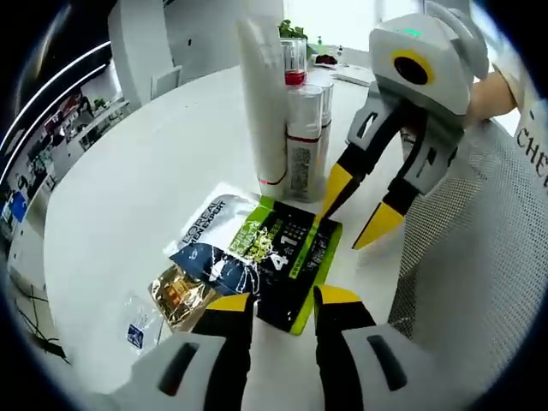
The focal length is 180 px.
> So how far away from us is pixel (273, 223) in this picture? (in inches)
Pixel (273, 223) is at a depth of 7.3 inches.
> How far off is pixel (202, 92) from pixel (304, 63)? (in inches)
In the real scene, pixel (304, 63) and pixel (202, 92) are separated by 25.7 inches, point to point.
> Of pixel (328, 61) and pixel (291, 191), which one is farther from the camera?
Out of pixel (291, 191) and pixel (328, 61), the one further from the camera is pixel (328, 61).
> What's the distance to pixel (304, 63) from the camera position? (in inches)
From the look of it, pixel (304, 63) is 5.4 inches from the camera.
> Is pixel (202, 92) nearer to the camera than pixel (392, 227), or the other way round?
Between pixel (202, 92) and pixel (392, 227), the nearer to the camera turns out to be pixel (392, 227).
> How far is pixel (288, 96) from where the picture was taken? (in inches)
From the look of it, pixel (288, 96) is 4.8 inches from the camera.
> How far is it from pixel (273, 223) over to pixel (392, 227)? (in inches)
The actual distance between pixel (273, 223) and pixel (392, 227) is close to 4.5 inches.
